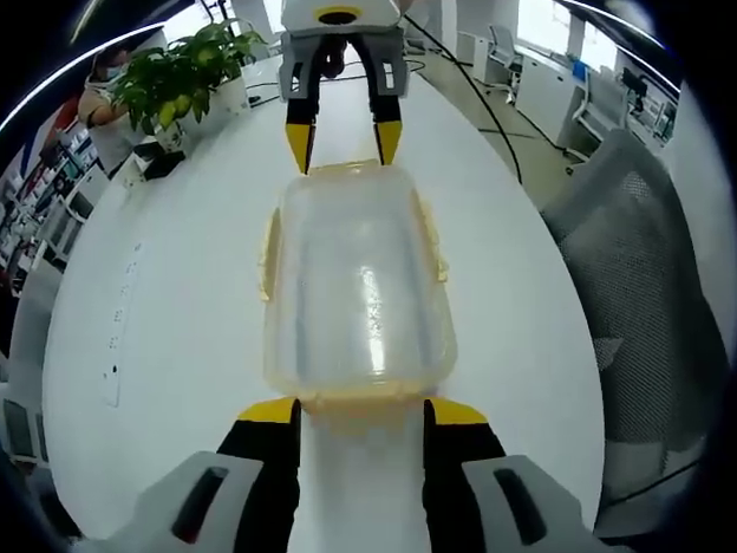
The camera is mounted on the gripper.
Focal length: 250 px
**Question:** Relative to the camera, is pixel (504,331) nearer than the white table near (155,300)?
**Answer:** yes

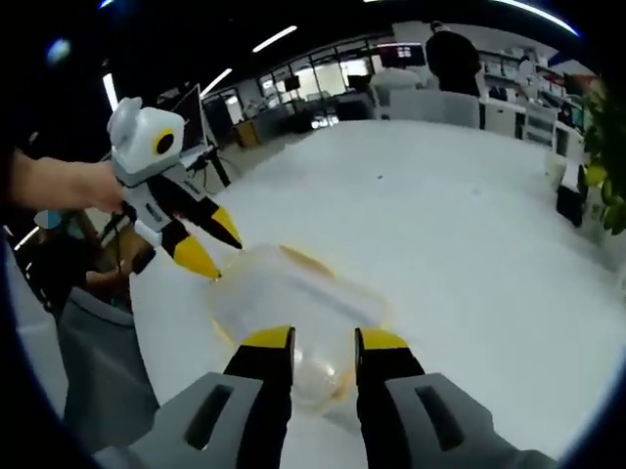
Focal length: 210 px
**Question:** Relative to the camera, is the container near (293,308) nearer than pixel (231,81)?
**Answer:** yes

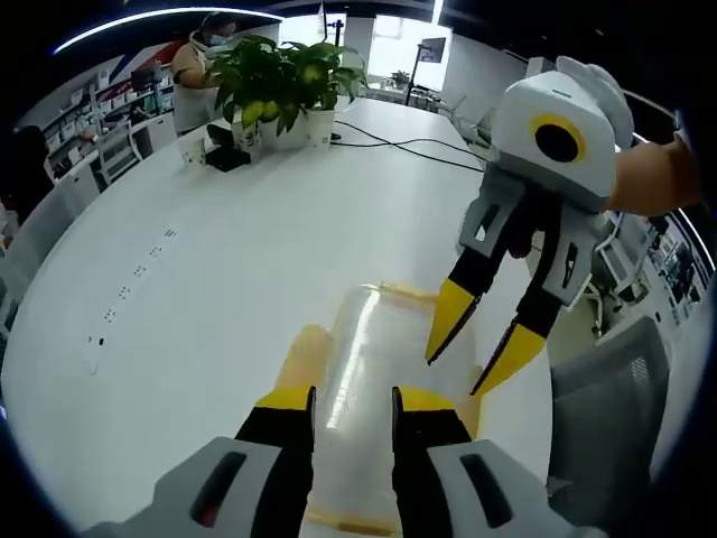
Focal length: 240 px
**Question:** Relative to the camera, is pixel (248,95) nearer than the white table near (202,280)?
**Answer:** no

